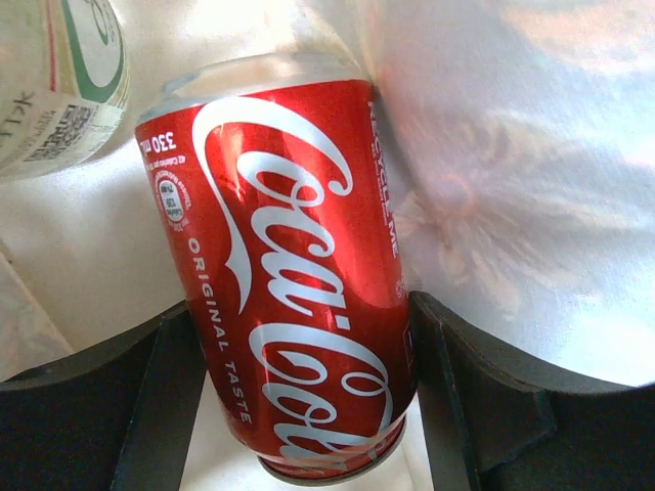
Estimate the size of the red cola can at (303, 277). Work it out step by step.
True size ≈ 12.0 cm
Endpoints: (238, 60), (362, 472)
Size in pixels = sqrt((362 - 238)^2 + (472 - 60)^2) = 430 px
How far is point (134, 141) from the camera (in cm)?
13.9
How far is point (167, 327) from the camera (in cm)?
10.5
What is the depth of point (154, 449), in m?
0.10
